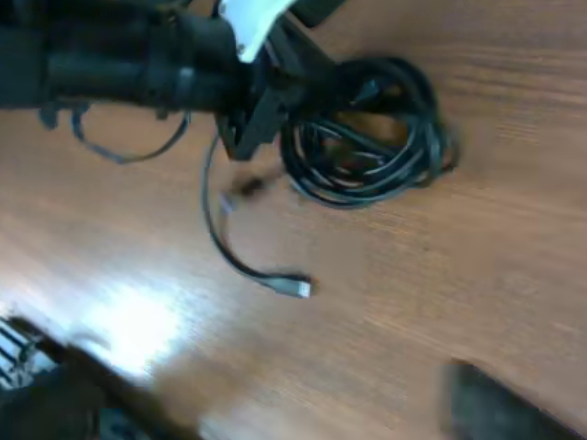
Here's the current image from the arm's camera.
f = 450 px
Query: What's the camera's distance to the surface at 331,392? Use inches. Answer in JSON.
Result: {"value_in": 12.8}
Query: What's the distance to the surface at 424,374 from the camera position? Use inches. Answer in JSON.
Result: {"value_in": 11.7}
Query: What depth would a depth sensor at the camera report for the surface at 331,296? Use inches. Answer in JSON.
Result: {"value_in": 13.3}
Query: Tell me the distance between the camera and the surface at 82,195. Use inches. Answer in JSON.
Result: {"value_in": 20.0}
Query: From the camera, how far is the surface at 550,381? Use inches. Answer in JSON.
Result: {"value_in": 10.4}
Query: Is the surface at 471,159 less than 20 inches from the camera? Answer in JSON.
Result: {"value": true}
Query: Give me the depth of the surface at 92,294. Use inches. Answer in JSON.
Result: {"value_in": 18.4}
